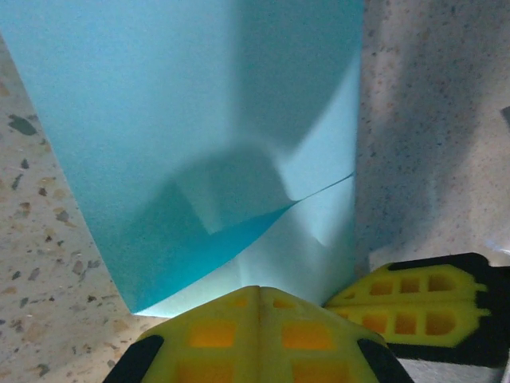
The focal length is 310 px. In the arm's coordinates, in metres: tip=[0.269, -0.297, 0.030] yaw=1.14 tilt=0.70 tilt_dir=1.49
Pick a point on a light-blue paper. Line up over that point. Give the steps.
Light-blue paper: at (199, 119)
Spot straight below the gripper: (226, 279)
Offset right in the picture: about -0.008 m
Offset up in the picture: about 0.054 m
Picture right, in the arm's axes = (cos(yaw), sin(yaw)) = (cos(1.14), sin(1.14)) = (0.418, 0.909)
Picture up, in the arm's axes = (-sin(yaw), cos(yaw)) = (-0.909, 0.418)
Move = offset right * picture right + offset up * picture up = -0.008 * (0.418, 0.909) + 0.054 * (-0.909, 0.418) = (-0.052, 0.015) m
New position = tip + move = (0.269, -0.297) + (-0.052, 0.015) = (0.217, -0.282) m
Distance to move = sqrt((-0.052)^2 + 0.015^2) = 0.054 m
Lined up to begin with (within 0.02 m)? 0.054 >= 0.02, so no
